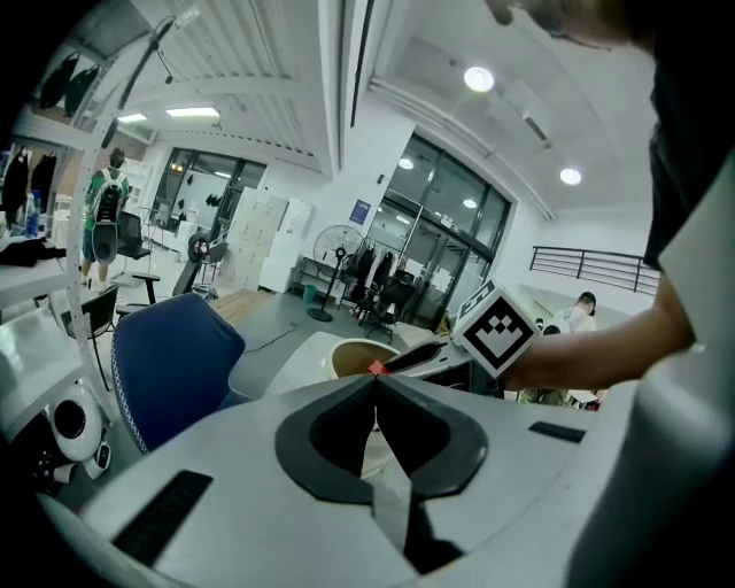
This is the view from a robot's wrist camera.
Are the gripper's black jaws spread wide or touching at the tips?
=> The black jaws are close together at the tips.
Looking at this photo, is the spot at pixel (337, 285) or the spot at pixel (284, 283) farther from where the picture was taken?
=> the spot at pixel (337, 285)
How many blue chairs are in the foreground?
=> Just one.
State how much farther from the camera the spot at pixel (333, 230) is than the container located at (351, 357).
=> 2.93 m
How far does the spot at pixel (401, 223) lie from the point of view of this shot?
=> 3.76 m
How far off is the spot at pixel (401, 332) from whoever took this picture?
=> 3.53 m
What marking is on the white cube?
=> It has a black and white square marker pattern on it.
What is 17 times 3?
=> 51
